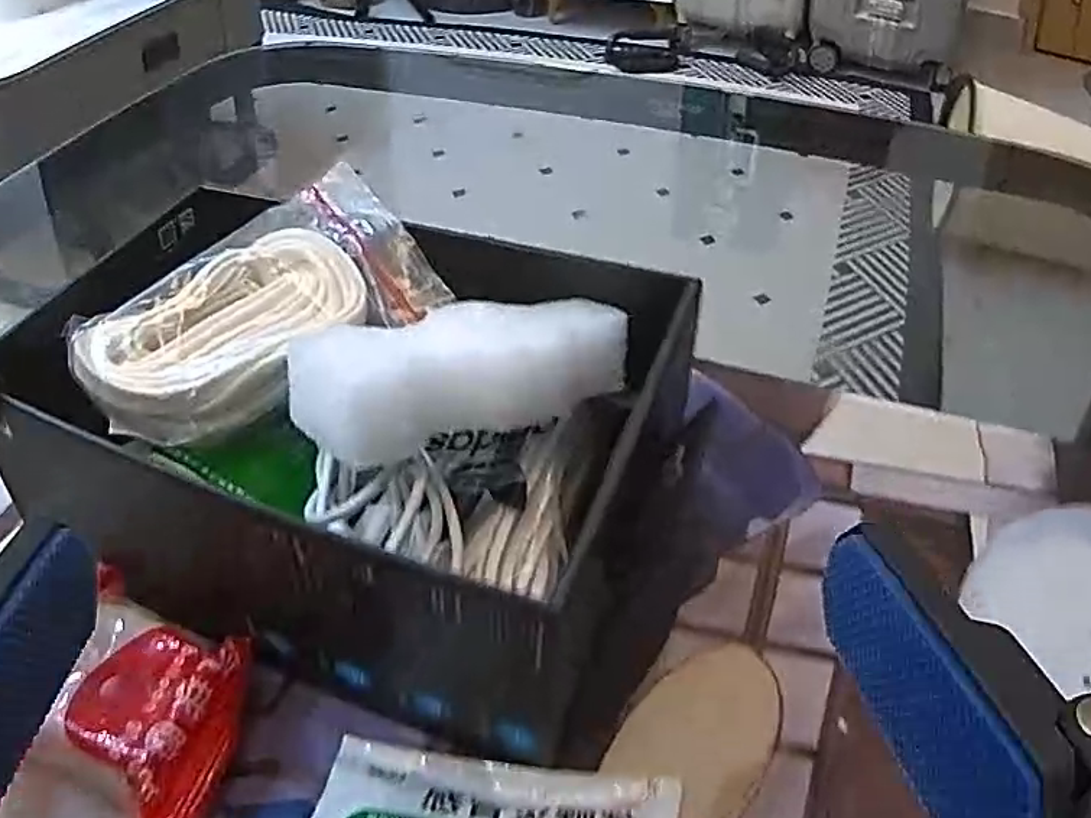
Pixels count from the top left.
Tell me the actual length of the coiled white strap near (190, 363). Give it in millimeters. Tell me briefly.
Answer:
around 83 millimetres
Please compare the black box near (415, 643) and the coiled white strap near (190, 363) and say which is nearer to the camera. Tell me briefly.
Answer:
the black box
